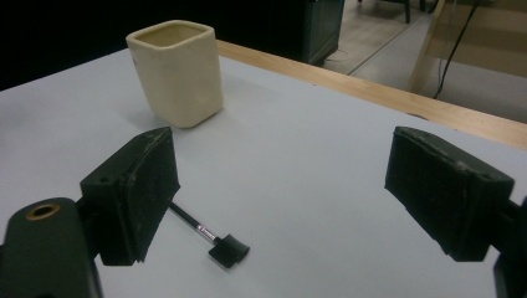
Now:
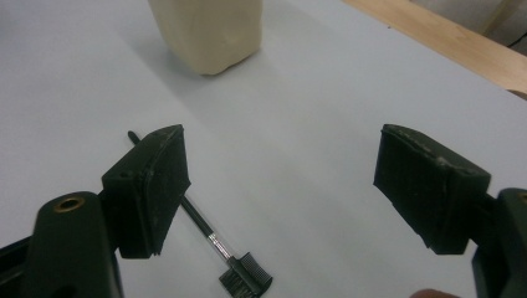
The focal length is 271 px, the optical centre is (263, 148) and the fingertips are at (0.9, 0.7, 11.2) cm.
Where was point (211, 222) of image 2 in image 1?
[198, 218]
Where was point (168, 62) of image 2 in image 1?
[155, 125]
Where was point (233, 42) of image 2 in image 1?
[202, 102]
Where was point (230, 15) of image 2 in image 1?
[199, 82]
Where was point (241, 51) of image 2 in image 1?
[209, 109]
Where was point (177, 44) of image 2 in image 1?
[162, 108]
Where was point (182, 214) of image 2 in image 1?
[172, 216]
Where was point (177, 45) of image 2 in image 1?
[162, 109]
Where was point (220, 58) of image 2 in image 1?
[194, 114]
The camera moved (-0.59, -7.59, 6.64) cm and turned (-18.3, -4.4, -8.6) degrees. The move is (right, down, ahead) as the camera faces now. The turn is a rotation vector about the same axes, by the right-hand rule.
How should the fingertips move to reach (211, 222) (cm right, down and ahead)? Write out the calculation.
Match in image 1: (198, 218)
Lens distortion: small
With the camera's turn undone = (198, 218) rotated by (18.3, 4.4, 8.6) degrees = (218, 121)
Parallax in y = 121 - 222 = -101 px
Pixels from centre = 121 - 148 = -27 px
Depth = (focal length · move down - pixels from centre · move ahead) / parallax = (271 · (-7.59) - (-27) · 6.64) / (-101) = (-2056.89 - (-179.28)) / (-101) = -1877.61 / (-101) = 18.6 cm
Right of the camera = (x - centre x) · depth / focal length = (211 - 263) · 18.6 / 271 = -3.6 cm
Down from the camera = (y - centre y) · depth / focal length = (222 - 148) · 18.6 / 271 = 5.1 cm
Offset = (right, down, depth) - fingertips = (-3.6, 5.1, 18.6) - (0.9, 0.7, 11.2) = (-4.5, 4.4, 7.4) cm
Between the fingers? no
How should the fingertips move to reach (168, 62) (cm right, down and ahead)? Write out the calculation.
Match in image 1: (155, 125)
Lens distortion: small
With the camera's turn undone = (155, 125) rotated by (18.3, 4.4, 8.6) degrees = (182, 18)
Parallax in y = 18 - 62 = -44 px
Pixels from centre = 18 - 148 = -130 px
Depth = (focal length · move down - pixels from centre · move ahead) / parallax = (271 · (-7.59) - (-130) · 6.64) / (-44) = (-2056.89 - (-863.2)) / (-44) = -1193.69 / (-44) = 27.1 cm
Right of the camera = (x - centre x) · depth / focal length = (168 - 263) · 27.1 / 271 = -9.5 cm
Down from the camera = (y - centre y) · depth / focal length = (62 - 148) · 27.1 / 271 = -8.6 cm
Offset = (right, down, depth) - fingertips = (-9.5, -8.6, 27.1) - (0.9, 0.7, 11.2) = (-10.4, -9.3, 15.9) cm
Between the fingers? no
